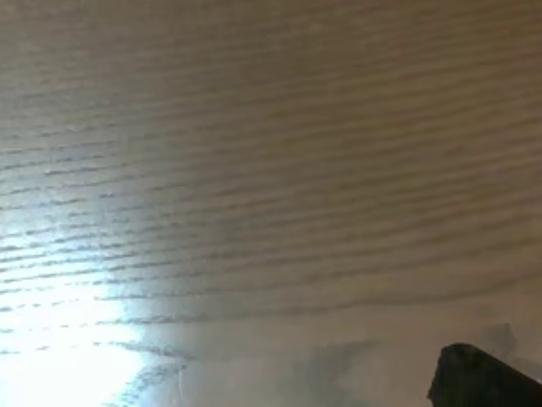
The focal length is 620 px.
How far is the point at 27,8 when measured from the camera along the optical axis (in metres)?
0.202

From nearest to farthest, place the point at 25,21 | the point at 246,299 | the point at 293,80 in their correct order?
the point at 25,21
the point at 293,80
the point at 246,299

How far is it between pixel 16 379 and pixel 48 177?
3.61 inches

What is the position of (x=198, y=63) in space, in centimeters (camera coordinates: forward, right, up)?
(22.1, -2.6, 5.1)

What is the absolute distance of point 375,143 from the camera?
245mm

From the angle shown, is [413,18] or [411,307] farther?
[411,307]

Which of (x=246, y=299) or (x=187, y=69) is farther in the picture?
(x=246, y=299)

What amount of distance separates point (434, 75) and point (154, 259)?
0.126 metres

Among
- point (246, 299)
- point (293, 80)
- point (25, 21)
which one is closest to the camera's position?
point (25, 21)

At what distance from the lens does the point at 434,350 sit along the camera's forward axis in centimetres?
28.1

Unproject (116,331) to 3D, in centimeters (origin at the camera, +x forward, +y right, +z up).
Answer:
(25.1, -6.4, -5.3)

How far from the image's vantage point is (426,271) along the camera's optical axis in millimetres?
267

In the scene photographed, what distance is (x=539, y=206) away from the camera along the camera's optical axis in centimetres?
26.6

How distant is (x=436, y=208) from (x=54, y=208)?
0.148m

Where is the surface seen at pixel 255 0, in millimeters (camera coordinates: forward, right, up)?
(218, -6, 72)

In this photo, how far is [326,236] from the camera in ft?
0.833

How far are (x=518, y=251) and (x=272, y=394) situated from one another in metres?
0.115

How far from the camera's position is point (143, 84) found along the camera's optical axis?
8.64 inches

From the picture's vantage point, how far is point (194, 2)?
0.700 ft

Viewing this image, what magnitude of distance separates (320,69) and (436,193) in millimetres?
68

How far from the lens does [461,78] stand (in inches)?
9.54

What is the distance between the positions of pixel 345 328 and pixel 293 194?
0.207ft

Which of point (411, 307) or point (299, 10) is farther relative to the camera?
point (411, 307)
